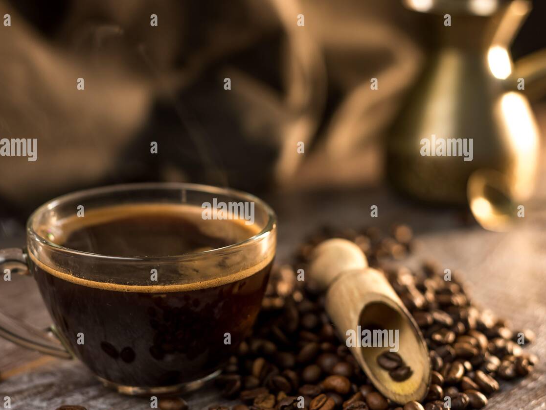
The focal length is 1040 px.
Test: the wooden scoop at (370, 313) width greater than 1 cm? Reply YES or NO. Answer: YES.
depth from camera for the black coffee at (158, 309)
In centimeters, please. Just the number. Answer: 37.0
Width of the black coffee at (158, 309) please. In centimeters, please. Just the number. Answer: 8.1
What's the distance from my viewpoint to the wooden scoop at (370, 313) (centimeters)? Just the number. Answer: 41.6
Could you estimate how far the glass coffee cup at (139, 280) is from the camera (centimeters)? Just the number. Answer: 36.6
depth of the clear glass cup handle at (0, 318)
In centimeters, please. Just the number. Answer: 40.1
